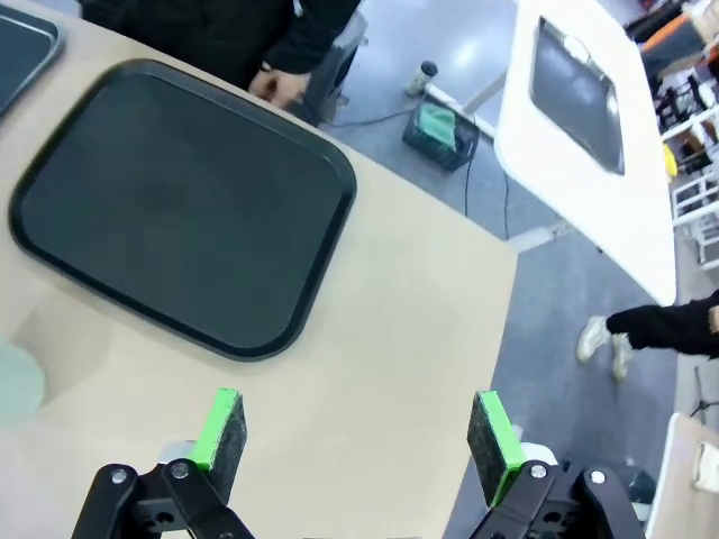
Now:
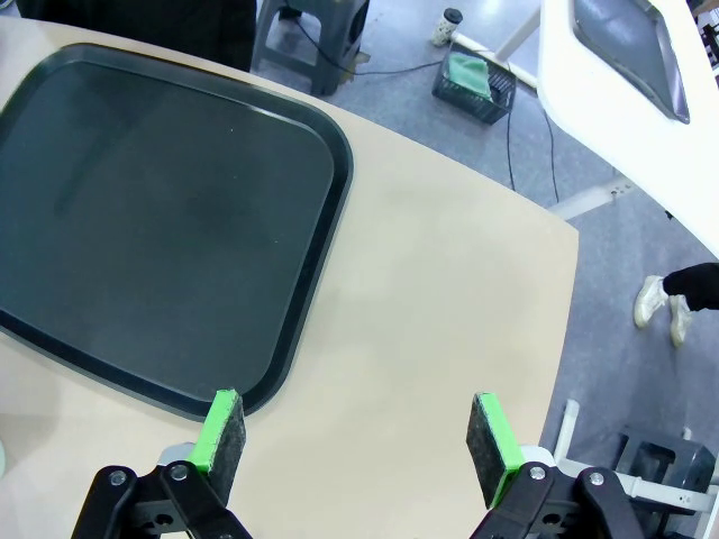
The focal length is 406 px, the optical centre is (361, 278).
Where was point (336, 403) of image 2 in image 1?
[334, 358]
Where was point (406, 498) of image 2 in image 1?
[382, 440]
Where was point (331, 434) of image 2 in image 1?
[329, 381]
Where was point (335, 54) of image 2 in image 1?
[321, 95]
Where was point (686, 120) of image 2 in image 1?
[621, 172]
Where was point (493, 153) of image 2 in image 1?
[452, 197]
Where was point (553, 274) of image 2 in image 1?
[496, 282]
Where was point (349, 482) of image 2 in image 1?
[340, 422]
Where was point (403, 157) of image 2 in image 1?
[390, 186]
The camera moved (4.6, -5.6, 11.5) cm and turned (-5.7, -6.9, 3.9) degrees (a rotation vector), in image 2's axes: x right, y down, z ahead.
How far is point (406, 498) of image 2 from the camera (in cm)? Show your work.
Same point in image 1: (382, 440)
Lens distortion: too large to triangulate
Depth by eye ≈ 30.5 cm
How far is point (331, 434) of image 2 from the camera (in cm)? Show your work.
Same point in image 1: (329, 381)
Lens distortion: too large to triangulate
Depth by eye ≈ 30.0 cm
